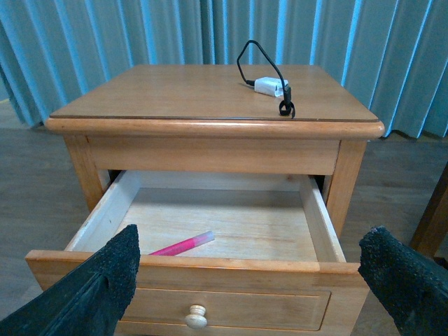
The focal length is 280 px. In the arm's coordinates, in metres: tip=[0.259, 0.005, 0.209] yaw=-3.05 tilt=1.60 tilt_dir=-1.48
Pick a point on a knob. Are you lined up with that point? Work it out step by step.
Knob: pixel (197, 317)
Going straight down, the gripper lands: below the image
Gap right in the image ≈ -0.046 m
Gap up in the image ≈ 0.116 m
Image right, in the arm's axes = (cos(yaw), sin(yaw)) = (cos(-3.05), sin(-3.05)) = (-0.996, -0.091)
Image up, in the arm's axes = (-sin(yaw), cos(yaw)) = (0.091, -0.996)
Move = gap right · image right + gap up · image up = -0.046 · (-0.996, -0.091) + 0.116 · (0.091, -0.996) = (0.056, -0.111) m
Target = tip + move = (0.259, 0.005) + (0.056, -0.111) = (0.315, -0.106) m
Length of the move = √(0.056² + (-0.111)²) = 0.124 m
Lined up (within 0.02 m)? 0.124 ≥ 0.02, so no
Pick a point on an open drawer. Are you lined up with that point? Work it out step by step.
Open drawer: pixel (176, 269)
Going straight down, the gripper lands: below the image
Gap right in the image ≈ -0.064 m
Gap up in the image ≈ 0.128 m
Image right, in the arm's axes = (cos(yaw), sin(yaw)) = (cos(-3.05), sin(-3.05)) = (-0.996, -0.091)
Image up, in the arm's axes = (-sin(yaw), cos(yaw)) = (0.091, -0.996)
Move = gap right · image right + gap up · image up = -0.064 · (-0.996, -0.091) + 0.128 · (0.091, -0.996) = (0.075, -0.122) m
Target = tip + move = (0.259, 0.005) + (0.075, -0.122) = (0.334, -0.117) m
Length of the move = √(0.075² + (-0.122)²) = 0.143 m
Lined up (within 0.02 m)? 0.143 ≥ 0.02, so no
